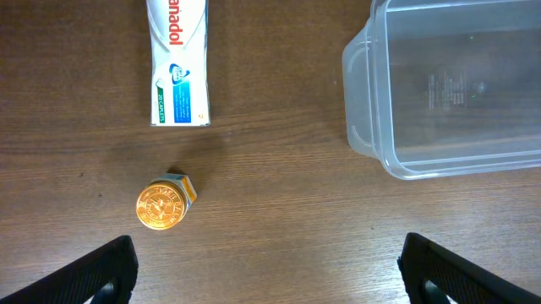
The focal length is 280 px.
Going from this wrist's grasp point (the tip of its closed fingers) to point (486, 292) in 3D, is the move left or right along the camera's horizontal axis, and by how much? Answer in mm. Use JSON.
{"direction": "right", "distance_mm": 48}

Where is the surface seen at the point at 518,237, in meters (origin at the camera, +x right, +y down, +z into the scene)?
(0.282, 0.097, 0.310)

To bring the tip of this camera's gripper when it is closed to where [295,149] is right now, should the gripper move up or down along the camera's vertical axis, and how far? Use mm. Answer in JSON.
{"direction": "up", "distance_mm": 37}

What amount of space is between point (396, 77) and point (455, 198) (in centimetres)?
14.9

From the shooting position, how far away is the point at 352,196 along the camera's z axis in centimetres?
28.9

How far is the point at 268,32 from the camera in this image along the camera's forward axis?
269mm

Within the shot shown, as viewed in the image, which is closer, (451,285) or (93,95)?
(451,285)

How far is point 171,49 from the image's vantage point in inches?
9.10

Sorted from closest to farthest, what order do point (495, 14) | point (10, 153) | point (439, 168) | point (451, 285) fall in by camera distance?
point (451, 285) → point (439, 168) → point (10, 153) → point (495, 14)

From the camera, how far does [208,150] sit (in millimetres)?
273

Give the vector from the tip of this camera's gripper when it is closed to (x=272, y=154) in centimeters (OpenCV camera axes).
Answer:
(0.2, -3.2, 18.3)

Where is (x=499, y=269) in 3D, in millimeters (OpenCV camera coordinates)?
(260, 134, 311)

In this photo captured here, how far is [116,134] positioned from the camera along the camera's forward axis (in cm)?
26.4

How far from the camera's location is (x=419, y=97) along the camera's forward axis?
11.25 inches

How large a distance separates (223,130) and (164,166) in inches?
2.69

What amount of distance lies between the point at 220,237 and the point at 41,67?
234 millimetres

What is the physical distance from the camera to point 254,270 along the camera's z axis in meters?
0.29

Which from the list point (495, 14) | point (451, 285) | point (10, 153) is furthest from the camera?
point (495, 14)

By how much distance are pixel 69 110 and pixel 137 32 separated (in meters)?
0.10

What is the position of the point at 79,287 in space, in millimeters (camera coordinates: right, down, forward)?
(-48, 34, 68)

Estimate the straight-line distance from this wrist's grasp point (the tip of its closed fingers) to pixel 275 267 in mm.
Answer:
211

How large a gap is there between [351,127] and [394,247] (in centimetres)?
13.9

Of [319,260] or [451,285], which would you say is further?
[319,260]

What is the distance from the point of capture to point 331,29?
0.27 m

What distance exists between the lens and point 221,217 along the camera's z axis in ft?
0.92

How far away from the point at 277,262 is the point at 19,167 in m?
0.27
